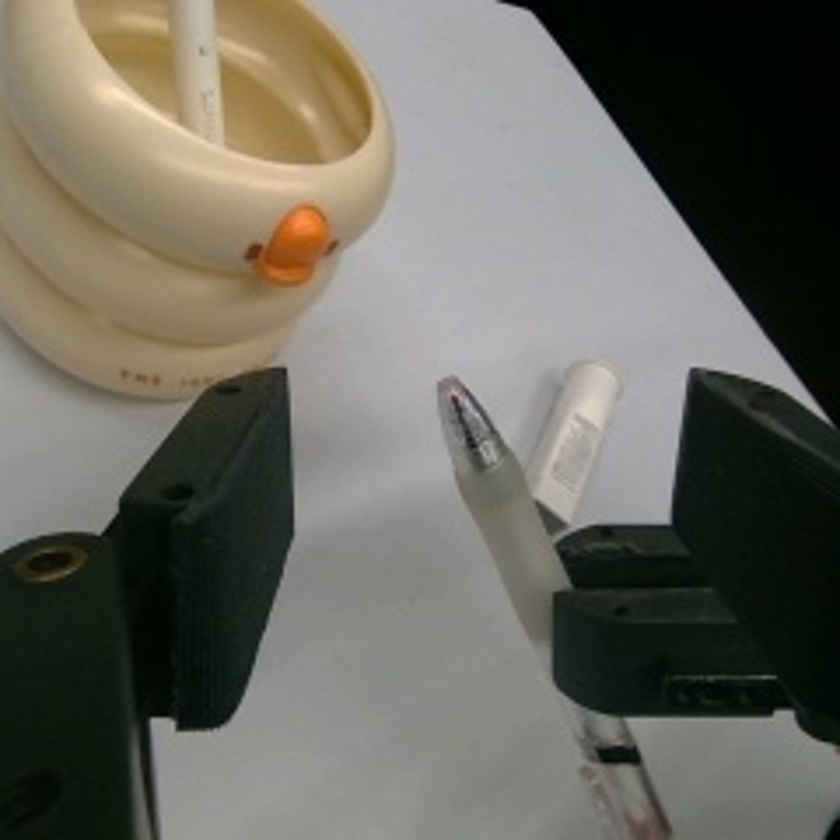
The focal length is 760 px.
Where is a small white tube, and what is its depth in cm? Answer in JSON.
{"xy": [572, 439], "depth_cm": 30.9}
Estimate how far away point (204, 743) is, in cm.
20.0
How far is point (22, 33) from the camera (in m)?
0.165
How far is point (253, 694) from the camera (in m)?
0.213
